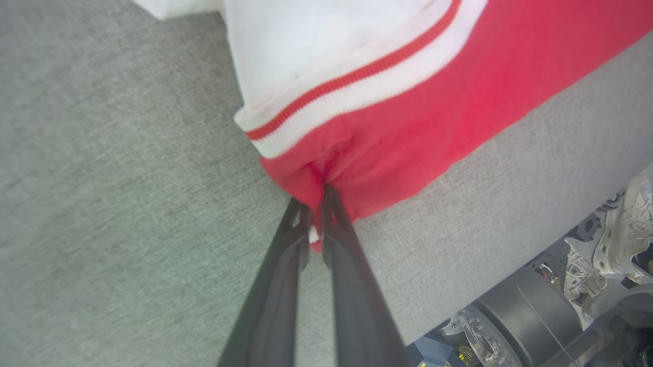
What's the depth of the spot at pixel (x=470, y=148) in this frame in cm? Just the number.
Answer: 11.6
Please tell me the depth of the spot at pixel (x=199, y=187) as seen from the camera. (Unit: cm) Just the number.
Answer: 9.2
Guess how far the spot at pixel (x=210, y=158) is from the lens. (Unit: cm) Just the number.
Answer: 9.1
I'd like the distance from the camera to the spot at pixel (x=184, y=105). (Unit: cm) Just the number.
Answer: 8.5
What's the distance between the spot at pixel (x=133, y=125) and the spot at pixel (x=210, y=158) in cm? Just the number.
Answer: 2.7
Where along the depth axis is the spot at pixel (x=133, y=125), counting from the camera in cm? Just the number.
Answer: 8.3
